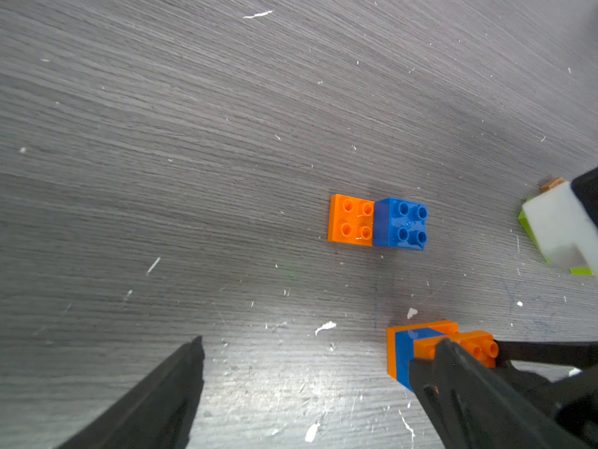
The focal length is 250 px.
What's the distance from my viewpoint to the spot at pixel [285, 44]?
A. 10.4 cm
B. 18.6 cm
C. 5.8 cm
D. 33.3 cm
B

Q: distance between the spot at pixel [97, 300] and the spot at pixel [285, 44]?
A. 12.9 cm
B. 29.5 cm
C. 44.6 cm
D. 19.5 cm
D

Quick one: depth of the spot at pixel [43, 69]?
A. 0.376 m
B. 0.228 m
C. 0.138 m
C

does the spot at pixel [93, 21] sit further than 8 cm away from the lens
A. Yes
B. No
A

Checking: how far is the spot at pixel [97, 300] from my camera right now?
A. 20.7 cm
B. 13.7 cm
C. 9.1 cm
B

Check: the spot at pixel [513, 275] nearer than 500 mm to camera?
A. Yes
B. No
A

